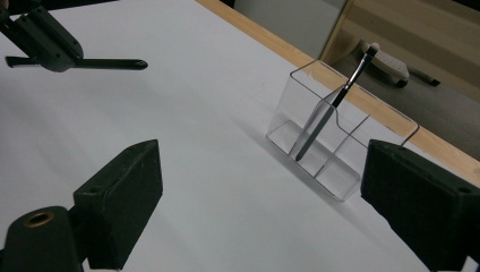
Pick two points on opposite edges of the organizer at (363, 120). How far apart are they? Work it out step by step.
True size ≈ 11.3 cm
Edge pixels: (300, 167), (363, 90)
Size in pixels = √((363 − 300)² + (167 − 90)²) = 99 px
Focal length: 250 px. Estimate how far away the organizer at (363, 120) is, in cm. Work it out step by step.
Depth = focal length × true size ÷ size in pixels = 250 × 11.3 ÷ 99 = 28.5 cm
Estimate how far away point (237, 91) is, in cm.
38.3
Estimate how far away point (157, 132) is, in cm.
30.3
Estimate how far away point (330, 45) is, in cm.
144.3
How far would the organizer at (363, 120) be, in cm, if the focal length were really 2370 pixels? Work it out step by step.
Depth = focal length × true size ÷ size in pixels = 2370 × 11.3 ÷ 99 = 270.5 cm
